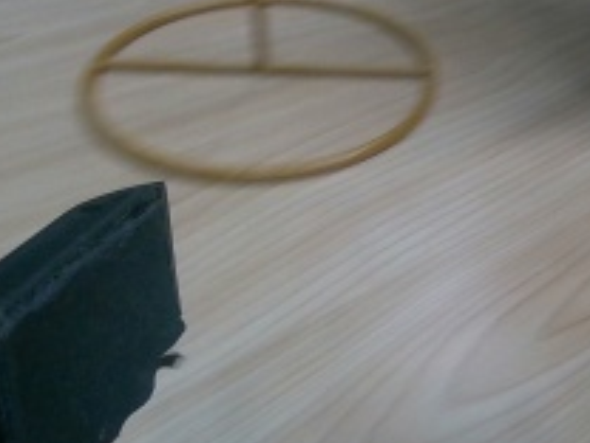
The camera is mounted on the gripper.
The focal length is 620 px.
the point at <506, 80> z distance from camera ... 284 millimeters.
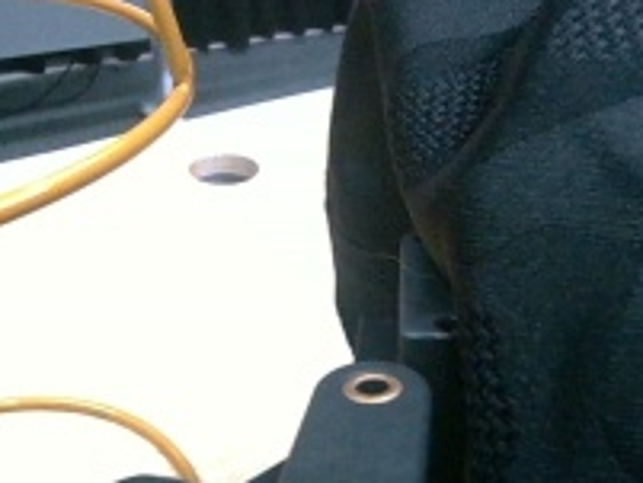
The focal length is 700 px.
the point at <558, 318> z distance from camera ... 65 millimeters.
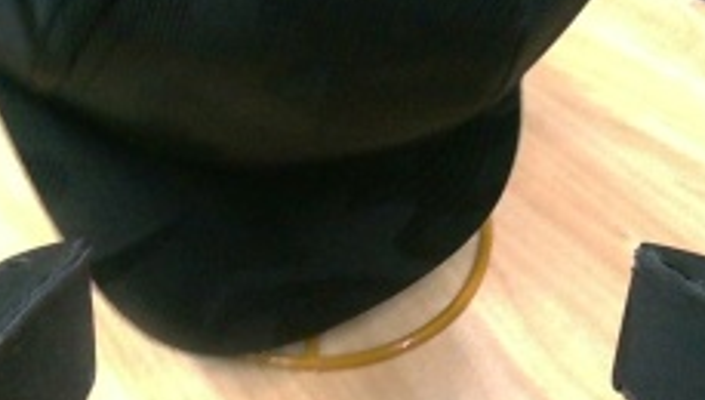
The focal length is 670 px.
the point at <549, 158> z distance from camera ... 334 millimeters.
